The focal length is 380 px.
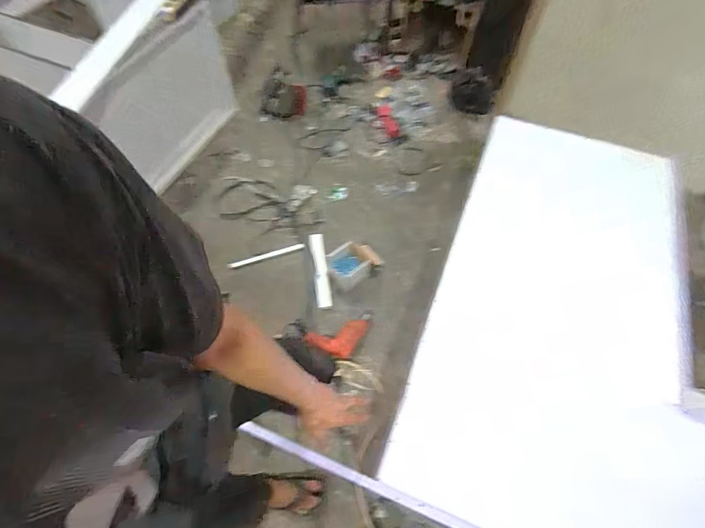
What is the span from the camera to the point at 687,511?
93.1cm

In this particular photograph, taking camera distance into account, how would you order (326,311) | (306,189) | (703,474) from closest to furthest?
(703,474), (326,311), (306,189)

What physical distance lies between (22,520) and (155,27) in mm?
1988

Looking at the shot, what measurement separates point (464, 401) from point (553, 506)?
1.084 feet

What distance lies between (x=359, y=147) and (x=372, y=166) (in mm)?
150

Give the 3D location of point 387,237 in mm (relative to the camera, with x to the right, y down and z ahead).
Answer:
(157, -120, 1726)

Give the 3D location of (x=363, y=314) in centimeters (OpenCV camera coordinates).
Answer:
(4.1, 19.8, 149.2)

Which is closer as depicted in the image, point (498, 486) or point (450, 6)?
point (498, 486)

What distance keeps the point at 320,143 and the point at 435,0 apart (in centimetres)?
105.6

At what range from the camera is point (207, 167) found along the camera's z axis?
1.94 metres

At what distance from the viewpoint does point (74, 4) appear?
2.07 metres

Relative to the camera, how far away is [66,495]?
22.7 cm

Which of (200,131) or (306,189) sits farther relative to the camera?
(200,131)

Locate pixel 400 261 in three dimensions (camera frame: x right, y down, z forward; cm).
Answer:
(20.6, -1.1, 164.9)

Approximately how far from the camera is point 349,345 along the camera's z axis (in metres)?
1.45

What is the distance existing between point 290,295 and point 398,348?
1.547 ft

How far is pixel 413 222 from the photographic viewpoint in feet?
5.78

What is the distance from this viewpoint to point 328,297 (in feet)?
4.99

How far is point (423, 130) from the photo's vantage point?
6.658ft

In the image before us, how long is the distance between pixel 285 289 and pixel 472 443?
863 mm

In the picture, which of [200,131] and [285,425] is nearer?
[285,425]

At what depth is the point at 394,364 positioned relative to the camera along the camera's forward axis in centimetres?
139.6

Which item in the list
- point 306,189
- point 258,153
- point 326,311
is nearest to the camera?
point 326,311
